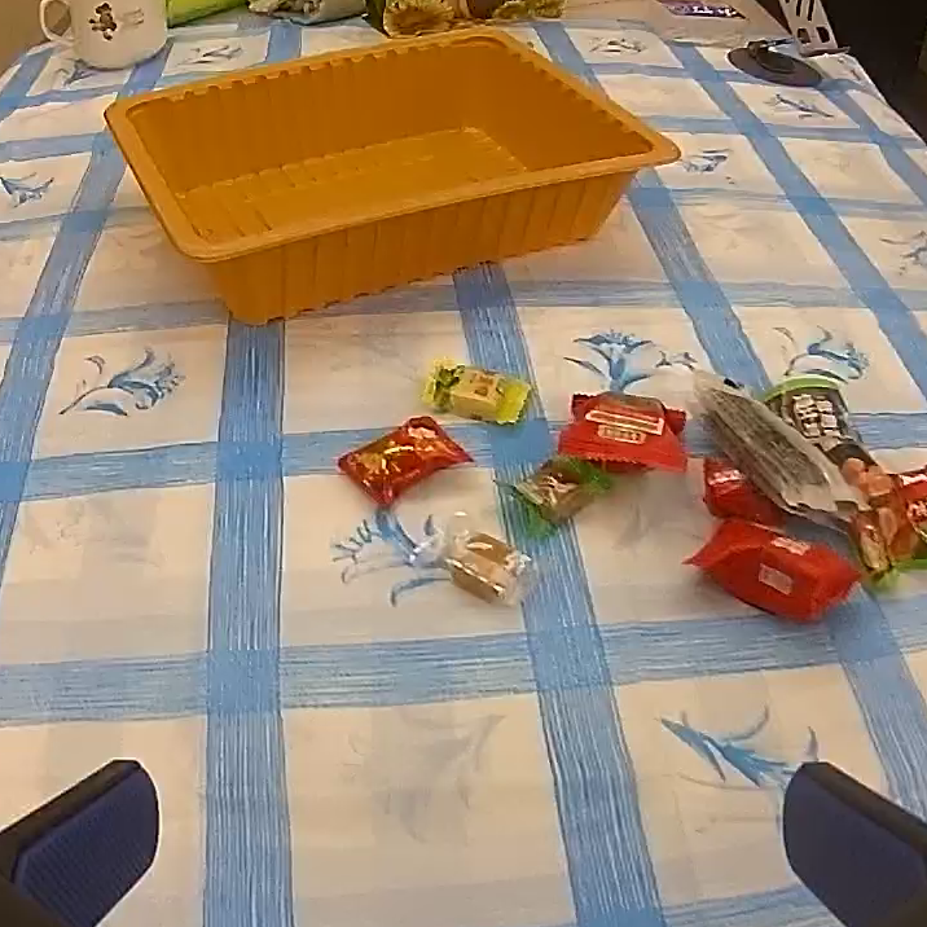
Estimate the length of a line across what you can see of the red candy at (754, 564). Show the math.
Actual size ≈ 5.8 cm
Opposite edges: (703, 547), (844, 595)
Size in the image = √((844 − 703)² + (595 − 547)²) = 149 px
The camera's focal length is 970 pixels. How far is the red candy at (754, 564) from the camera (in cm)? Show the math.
Distance from the camera = focal length × actual size ÷ size in the image = 970 × 5.8 ÷ 149 = 37.8 cm
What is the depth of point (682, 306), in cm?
50.1
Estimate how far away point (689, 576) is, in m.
0.379
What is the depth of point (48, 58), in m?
0.734
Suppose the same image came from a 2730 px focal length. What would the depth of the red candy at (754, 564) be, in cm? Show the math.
Distance from the camera = focal length × actual size ÷ size in the image = 2730 × 5.8 ÷ 149 = 106.3 cm
